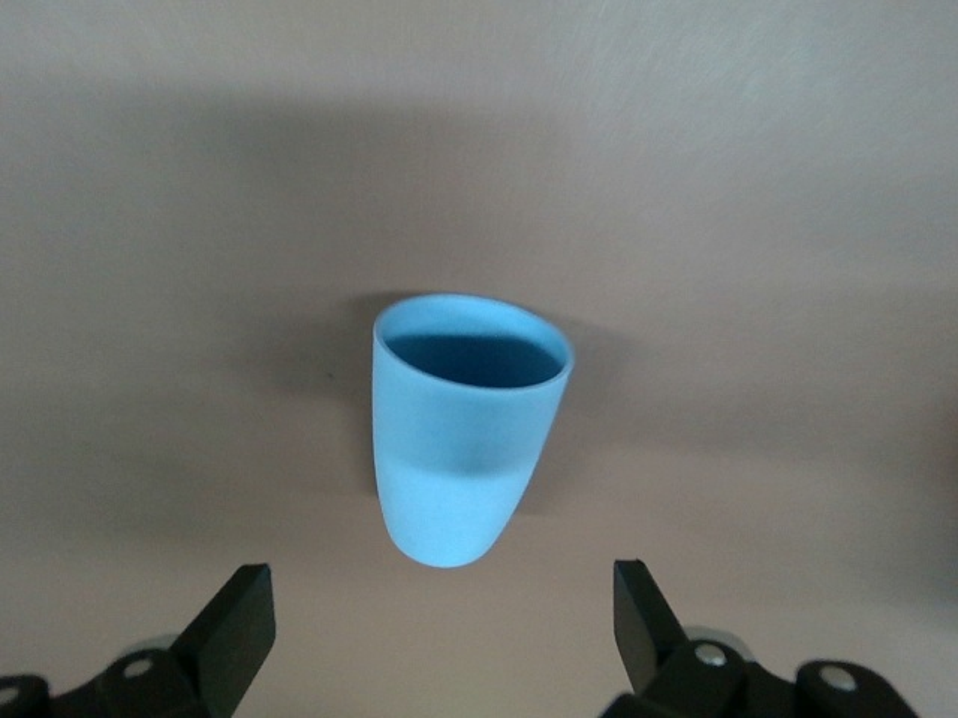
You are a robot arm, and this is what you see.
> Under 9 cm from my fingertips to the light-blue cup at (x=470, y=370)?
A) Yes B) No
B
